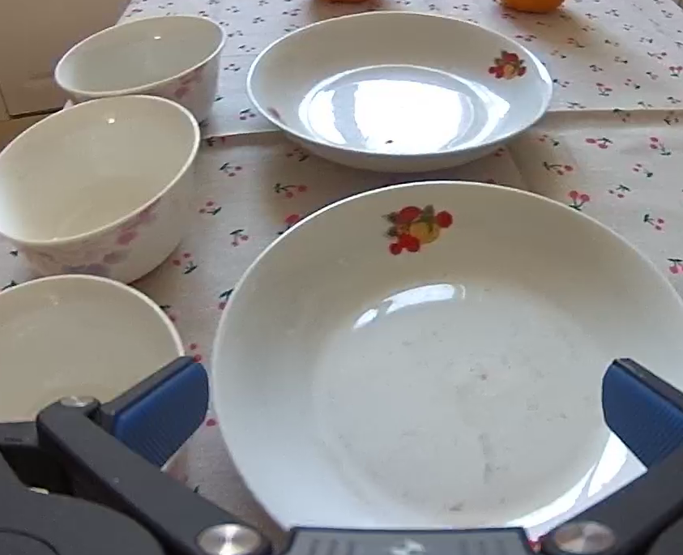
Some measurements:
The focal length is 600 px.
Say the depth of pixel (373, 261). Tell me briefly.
264 mm.

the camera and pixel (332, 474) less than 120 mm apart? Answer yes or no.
No.

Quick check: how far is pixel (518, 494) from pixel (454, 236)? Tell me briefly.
120 mm

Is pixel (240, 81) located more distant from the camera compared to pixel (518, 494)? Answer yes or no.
Yes.

